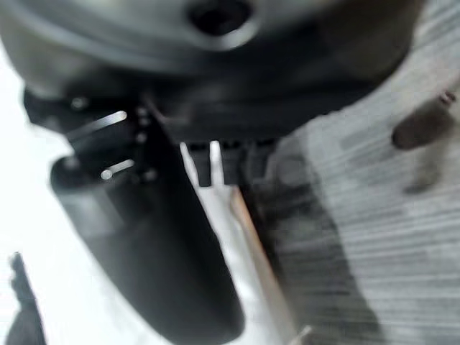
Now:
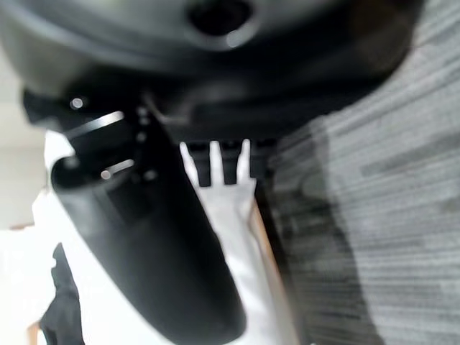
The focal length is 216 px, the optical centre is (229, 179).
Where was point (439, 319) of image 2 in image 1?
[428, 286]
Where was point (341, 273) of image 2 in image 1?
[328, 251]
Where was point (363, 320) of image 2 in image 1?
[352, 295]
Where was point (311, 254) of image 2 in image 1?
[296, 236]
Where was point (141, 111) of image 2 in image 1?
on the gripper
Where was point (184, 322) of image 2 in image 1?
on the gripper
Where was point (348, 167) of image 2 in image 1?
[327, 141]
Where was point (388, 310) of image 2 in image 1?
[376, 283]
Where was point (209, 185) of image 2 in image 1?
on the gripper
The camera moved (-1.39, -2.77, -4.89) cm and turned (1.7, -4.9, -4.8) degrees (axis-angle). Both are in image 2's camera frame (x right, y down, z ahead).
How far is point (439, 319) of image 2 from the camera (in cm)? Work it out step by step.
Match in image 1: (428, 286)
Lens distortion: too large to triangulate
Depth ~ 53.8 cm
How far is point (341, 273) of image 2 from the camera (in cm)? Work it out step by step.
Match in image 1: (328, 251)
Lens distortion: small
Without the rotation = (328, 251) rotated by (-1.7, 4.9, 4.8) degrees = (345, 271)
Shift in x = 345 - 341 = 4 px, too small to triangulate
Depth ~ 72.6 cm
